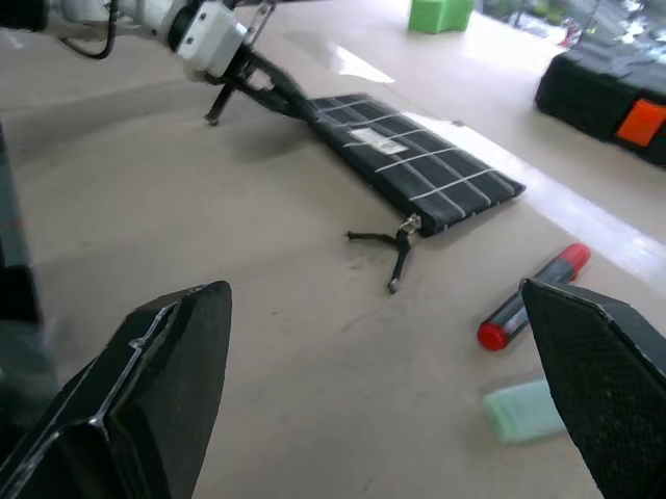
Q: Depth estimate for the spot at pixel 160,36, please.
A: 351 mm
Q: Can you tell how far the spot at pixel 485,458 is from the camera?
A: 182 mm
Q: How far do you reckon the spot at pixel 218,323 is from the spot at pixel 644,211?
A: 383 mm
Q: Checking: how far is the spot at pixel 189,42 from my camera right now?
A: 338 mm
